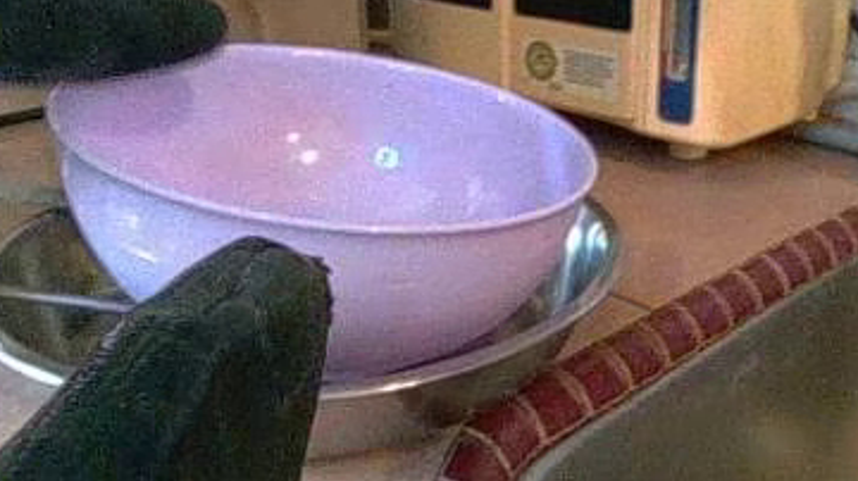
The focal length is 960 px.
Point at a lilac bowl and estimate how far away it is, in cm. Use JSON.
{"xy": [427, 182], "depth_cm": 32.1}
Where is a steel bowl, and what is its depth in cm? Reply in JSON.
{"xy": [465, 384], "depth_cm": 23.2}
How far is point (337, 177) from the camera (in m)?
0.319
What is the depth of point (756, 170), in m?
0.455
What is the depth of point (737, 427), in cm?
34.5
